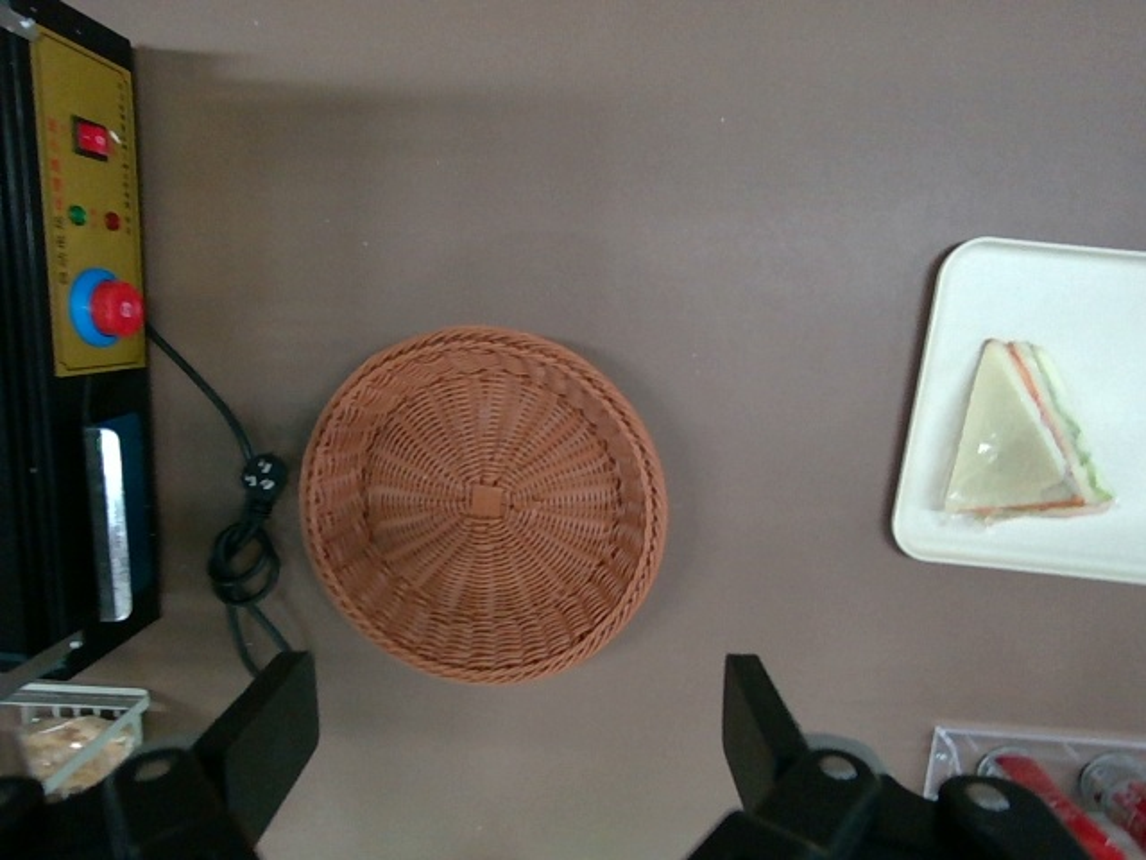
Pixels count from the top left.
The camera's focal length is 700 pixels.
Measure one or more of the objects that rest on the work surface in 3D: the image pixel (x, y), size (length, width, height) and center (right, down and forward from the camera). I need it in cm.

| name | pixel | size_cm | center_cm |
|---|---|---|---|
| brown wicker basket | [486, 506] | [28.3, 28.1, 6.0] | [-7.1, 6.2, 57.3] |

